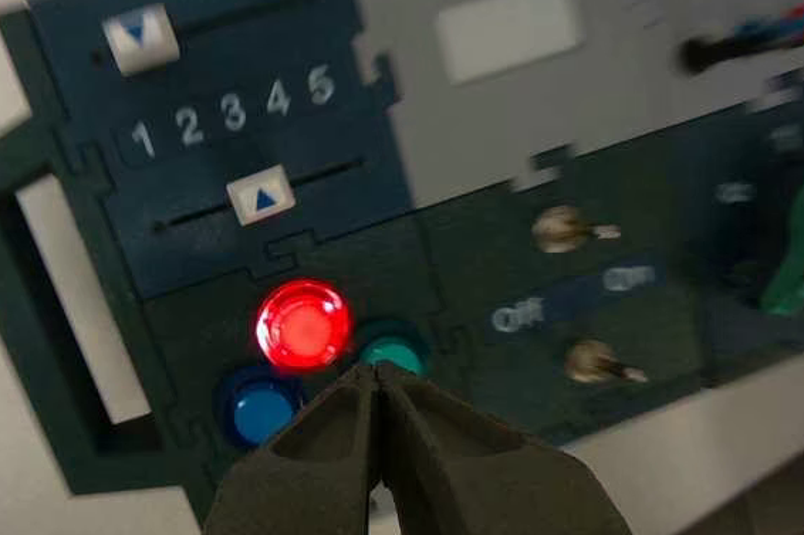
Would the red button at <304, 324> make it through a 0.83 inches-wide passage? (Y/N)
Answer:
N.
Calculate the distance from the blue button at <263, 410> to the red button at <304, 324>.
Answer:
1.3 inches.
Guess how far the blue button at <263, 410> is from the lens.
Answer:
8.2 inches.
